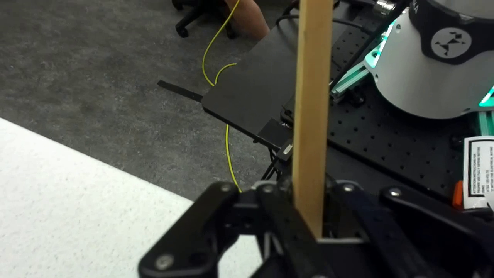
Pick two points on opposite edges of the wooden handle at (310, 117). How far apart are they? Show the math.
Actual size ≈ 1.6 cm
Edge pixels: (295, 117), (327, 119)
Size in the image = √((327 - 295)² + (119 - 117)²) = 32 px
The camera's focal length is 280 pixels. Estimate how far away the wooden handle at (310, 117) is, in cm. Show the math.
Distance = focal length × actual size / size in the image = 280 × 1.6 / 32 = 14.0 cm
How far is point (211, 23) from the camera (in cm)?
187.8
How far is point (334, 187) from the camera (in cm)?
13.0
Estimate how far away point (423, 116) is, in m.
0.390
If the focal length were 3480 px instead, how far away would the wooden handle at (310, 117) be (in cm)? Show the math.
Distance = focal length × actual size / size in the image = 3480 × 1.6 / 32 = 174.0 cm
